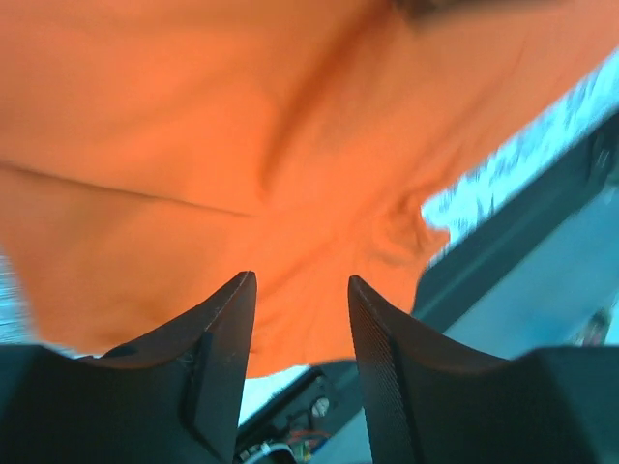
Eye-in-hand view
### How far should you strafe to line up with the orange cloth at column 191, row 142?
5.9 centimetres to the left

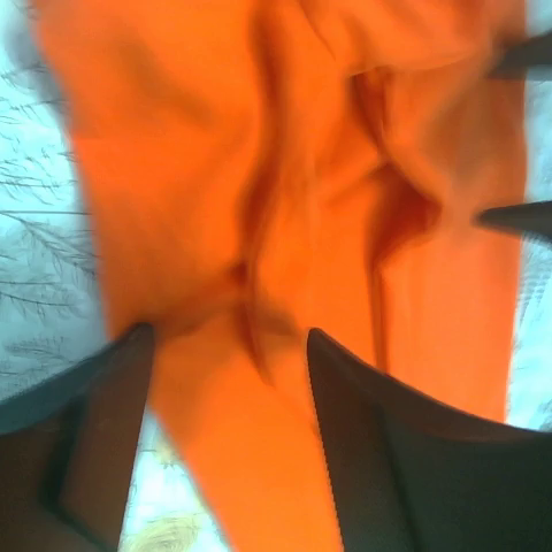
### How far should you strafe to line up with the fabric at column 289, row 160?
1.8 centimetres to the right

